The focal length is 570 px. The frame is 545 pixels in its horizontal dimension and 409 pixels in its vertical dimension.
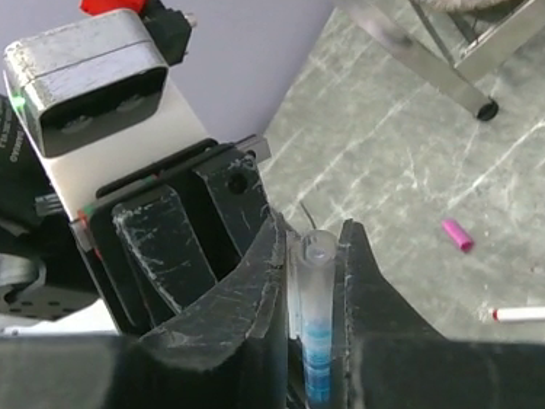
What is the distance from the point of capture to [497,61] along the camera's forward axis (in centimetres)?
44.5

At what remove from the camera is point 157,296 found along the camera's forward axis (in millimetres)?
205

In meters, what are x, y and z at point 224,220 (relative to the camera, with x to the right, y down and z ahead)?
(-0.017, 0.005, 0.209)

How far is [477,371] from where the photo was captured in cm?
3.2

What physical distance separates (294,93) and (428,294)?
33.4 centimetres

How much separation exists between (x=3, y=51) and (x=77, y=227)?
493 millimetres

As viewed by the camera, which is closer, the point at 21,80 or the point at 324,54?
the point at 21,80

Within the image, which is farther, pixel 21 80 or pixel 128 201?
pixel 128 201

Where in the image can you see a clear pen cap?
(317, 291)

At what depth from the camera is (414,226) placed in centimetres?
52.9

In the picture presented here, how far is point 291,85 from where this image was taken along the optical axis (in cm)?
77.1

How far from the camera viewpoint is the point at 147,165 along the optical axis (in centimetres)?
21.6

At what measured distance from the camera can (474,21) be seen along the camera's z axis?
478mm

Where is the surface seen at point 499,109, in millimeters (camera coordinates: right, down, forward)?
(204, -85, 491)

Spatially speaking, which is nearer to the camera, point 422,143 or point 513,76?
point 513,76

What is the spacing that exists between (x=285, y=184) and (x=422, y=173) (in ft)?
0.65

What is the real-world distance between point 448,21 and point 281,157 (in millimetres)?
276

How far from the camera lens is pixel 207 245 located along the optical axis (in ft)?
0.70
